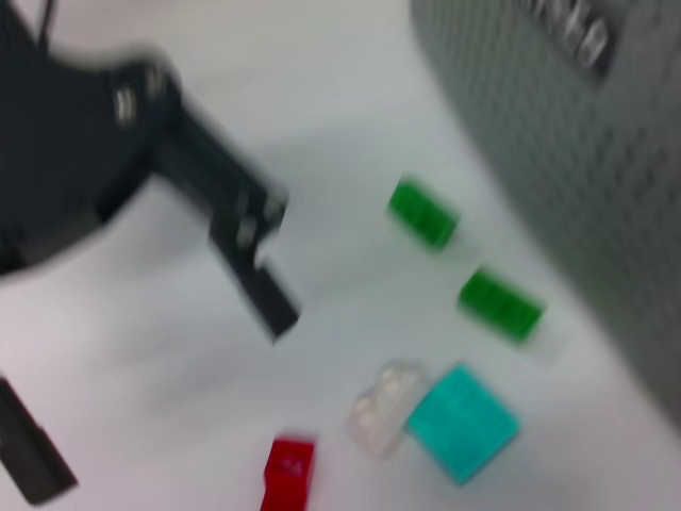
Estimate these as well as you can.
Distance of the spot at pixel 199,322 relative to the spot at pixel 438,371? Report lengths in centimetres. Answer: 10.1 centimetres
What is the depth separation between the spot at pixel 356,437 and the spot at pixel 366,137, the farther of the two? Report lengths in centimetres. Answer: 7.9 centimetres
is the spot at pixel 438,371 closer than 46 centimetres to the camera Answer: Yes
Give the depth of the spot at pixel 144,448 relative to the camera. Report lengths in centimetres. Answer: 24.4 centimetres
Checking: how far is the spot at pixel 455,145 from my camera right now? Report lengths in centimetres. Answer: 31.1 centimetres
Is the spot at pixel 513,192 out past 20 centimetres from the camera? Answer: Yes
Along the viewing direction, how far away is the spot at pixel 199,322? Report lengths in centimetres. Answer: 27.1 centimetres
